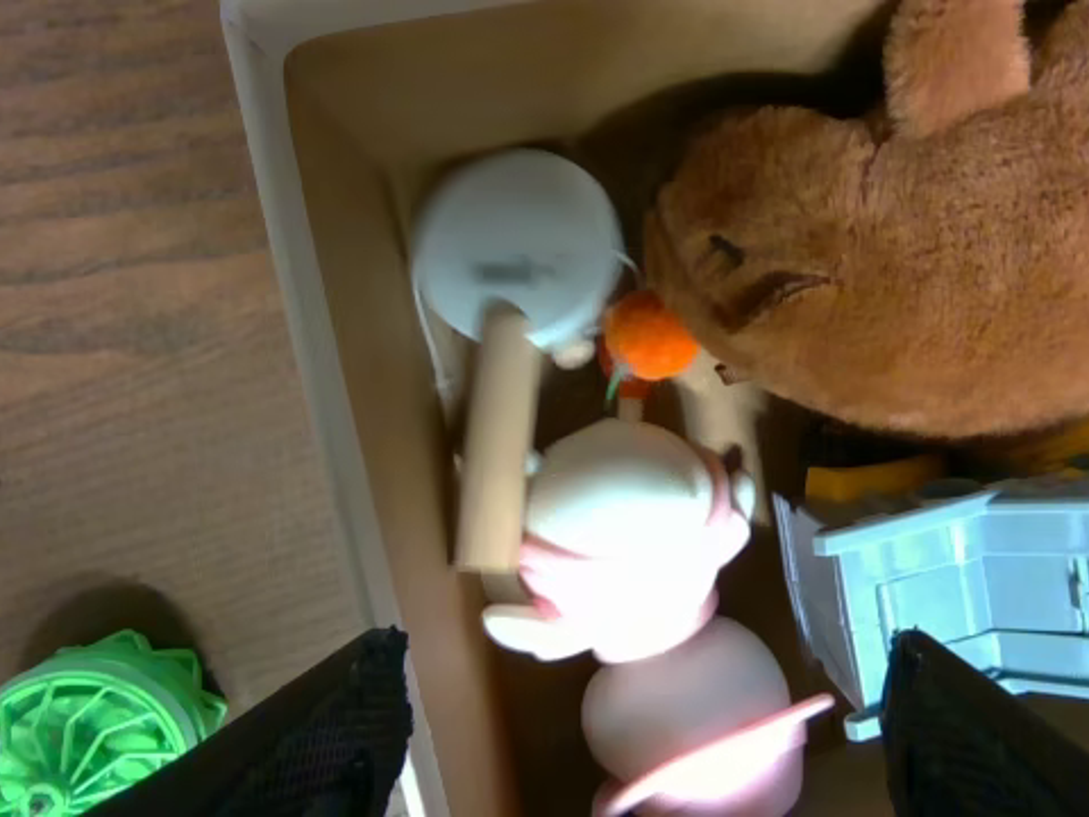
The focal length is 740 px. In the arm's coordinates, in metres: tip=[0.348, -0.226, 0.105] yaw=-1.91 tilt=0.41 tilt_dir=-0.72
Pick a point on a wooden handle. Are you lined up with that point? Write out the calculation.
Wooden handle: pixel (509, 359)
Going straight down, the gripper lands at: (578, 533)
Error right in the picture ≈ -0.015 m
Error up in the picture ≈ 0.038 m
Picture right, in the arm's axes = (cos(yaw), sin(yaw)) = (cos(-1.91), sin(-1.91)) = (-0.333, -0.943)
Picture up, in the arm's axes = (-sin(yaw), cos(yaw)) = (0.943, -0.333)
Move = error right × picture right + error up × picture up = -0.015 × (-0.333, -0.943) + 0.038 × (0.943, -0.333) = (0.041, 0.001) m
Goal = tip + move = (0.348, -0.226) + (0.041, 0.001) = (0.389, -0.225) m
Distance to move = √(0.041² + 0.001²) = 0.041 m
Lined up (within 0.02 m)? 0.041 ≥ 0.02, so no
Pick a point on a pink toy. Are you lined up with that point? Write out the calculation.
Pink toy: pixel (640, 507)
Going straight down, the gripper lands at: (578, 533)
Error right in the picture ≈ 0.014 m
Error up in the picture ≈ 0.006 m
Picture right, in the arm's axes = (cos(yaw), sin(yaw)) = (cos(-1.91), sin(-1.91)) = (-0.333, -0.943)
Picture up, in the arm's axes = (-sin(yaw), cos(yaw)) = (0.943, -0.333)
Move = error right × picture right + error up × picture up = 0.014 × (-0.333, -0.943) + 0.006 × (0.943, -0.333) = (0.001, -0.015) m
Goal = tip + move = (0.348, -0.226) + (0.001, -0.015) = (0.349, -0.241) m
Distance to move = √(0.001² + (-0.015)²) = 0.015 m
Lined up (within 0.02 m)? 0.015 < 0.02, so yes
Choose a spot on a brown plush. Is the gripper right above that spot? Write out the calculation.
Brown plush: pixel (942, 275)
Going straight down, the gripper lands at: (578, 533)
Error right in the picture ≈ 0.064 m
Error up in the picture ≈ 0.056 m
Picture right, in the arm's axes = (cos(yaw), sin(yaw)) = (cos(-1.91), sin(-1.91)) = (-0.333, -0.943)
Picture up, in the arm's axes = (-sin(yaw), cos(yaw)) = (0.943, -0.333)
Move = error right × picture right + error up × picture up = 0.064 × (-0.333, -0.943) + 0.056 × (0.943, -0.333) = (0.031, -0.079) m
Goal = tip + move = (0.348, -0.226) + (0.031, -0.079) = (0.379, -0.305) m
Distance to move = √(0.031² + (-0.079)²) = 0.085 m
Lined up (within 0.02 m)? 0.085 ≥ 0.02, so no
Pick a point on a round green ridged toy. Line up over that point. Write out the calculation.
Round green ridged toy: pixel (107, 711)
Going straight down, the gripper lands at: (578, 533)
Error right in the picture ≈ -0.110 m
Error up in the picture ≈ -0.046 m
Picture right, in the arm's axes = (cos(yaw), sin(yaw)) = (cos(-1.91), sin(-1.91)) = (-0.333, -0.943)
Picture up, in the arm's axes = (-sin(yaw), cos(yaw)) = (0.943, -0.333)
Move = error right × picture right + error up × picture up = -0.110 × (-0.333, -0.943) + (-0.046) × (0.943, -0.333) = (-0.007, 0.119) m
Goal = tip + move = (0.348, -0.226) + (-0.007, 0.119) = (0.341, -0.107) m
Distance to move = √((-0.007)² + 0.119²) = 0.119 m
Already lined up (within 0.02 m)? 0.119 ≥ 0.02, so no
